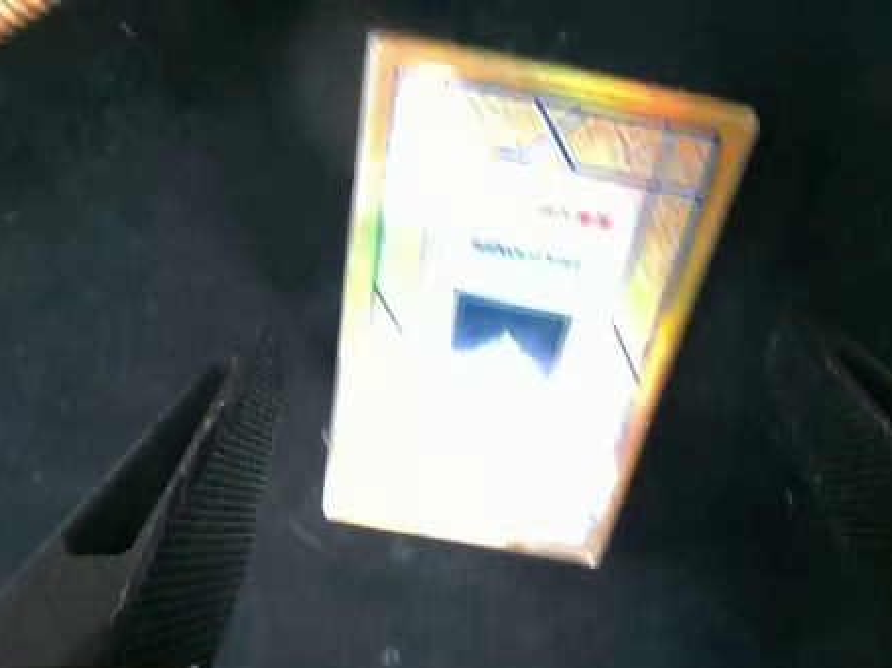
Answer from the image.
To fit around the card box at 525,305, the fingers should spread 6.0 centimeters.
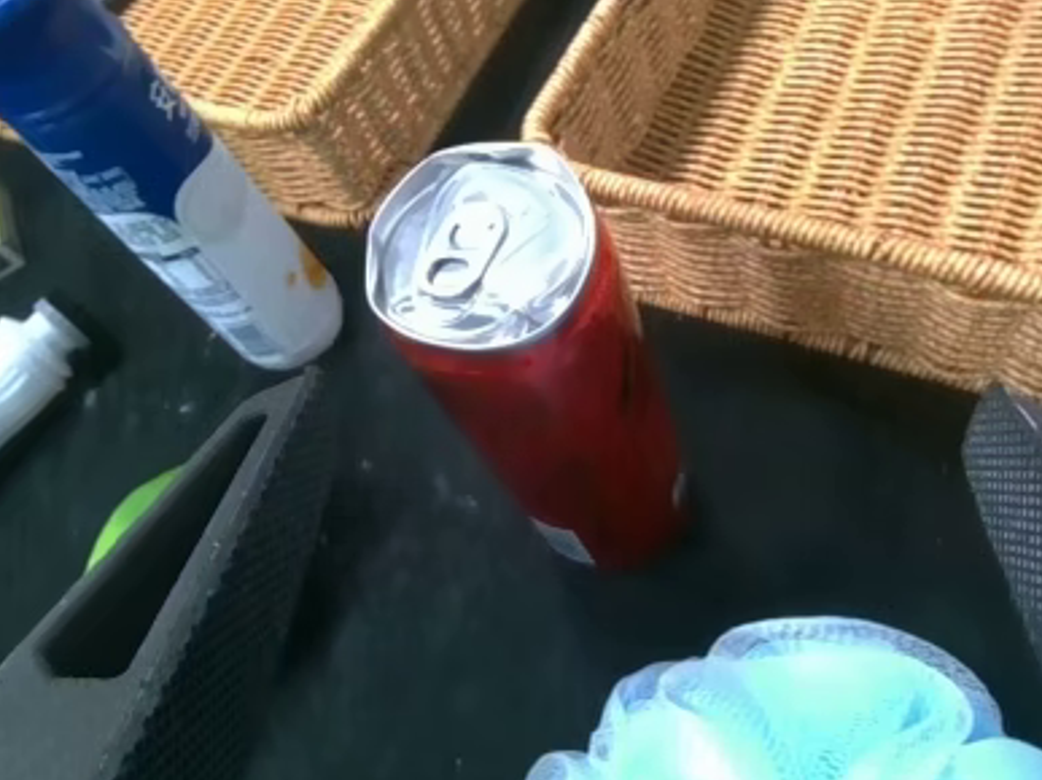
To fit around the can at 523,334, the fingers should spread 4.9 centimeters.
